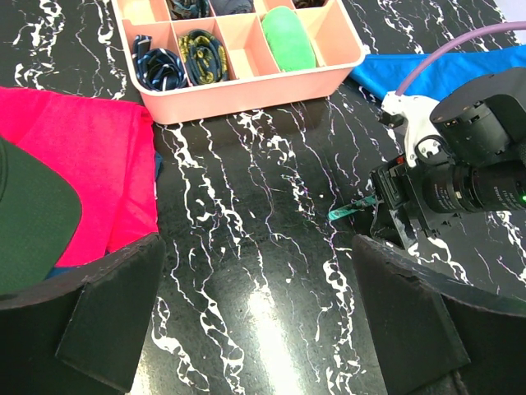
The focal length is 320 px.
[INFO] lateral gap from the jaws to the red cloth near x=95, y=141: left 197 millimeters
[INFO] the tray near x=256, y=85 forward distance from tips along the approach axis: 288 millimeters
[INFO] lateral move to align with the tray: left 9 millimeters
[INFO] fingers to the red cloth forward along the gripper's axis: 211 millimeters
